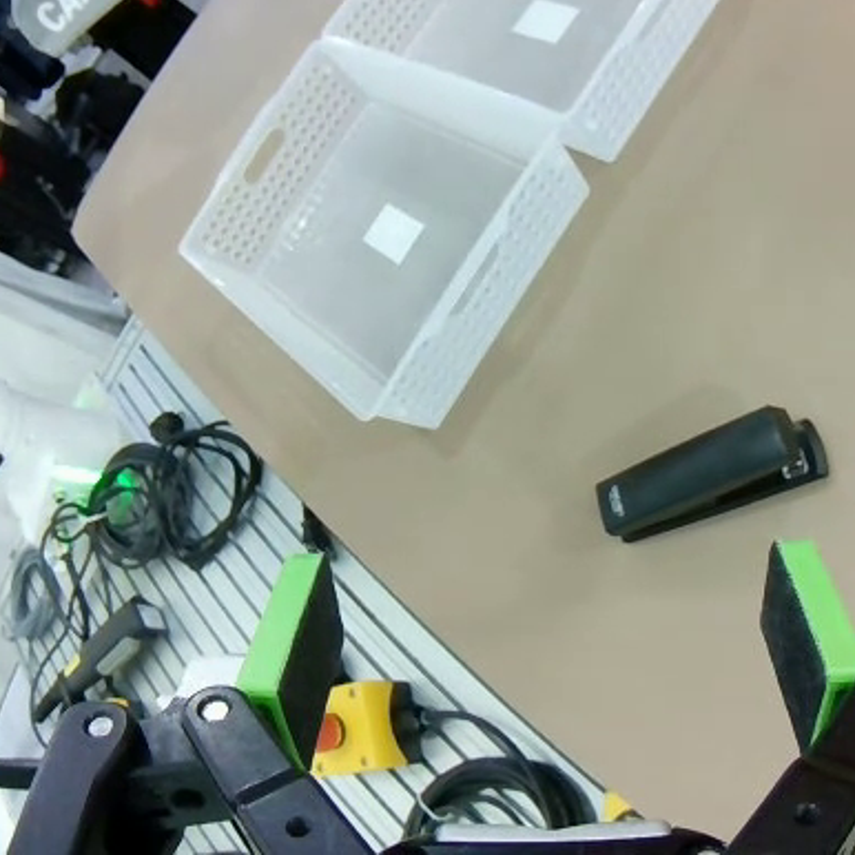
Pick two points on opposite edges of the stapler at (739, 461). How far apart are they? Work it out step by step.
Physical span ≈ 12.1 cm
Endpoints: (600, 510), (818, 434)
Span in pixels = sqrt((818 - 600)^2 + (510 - 434)^2) = 231 px
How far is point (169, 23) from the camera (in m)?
1.785
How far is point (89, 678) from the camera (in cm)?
76.2
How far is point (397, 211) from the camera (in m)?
0.614
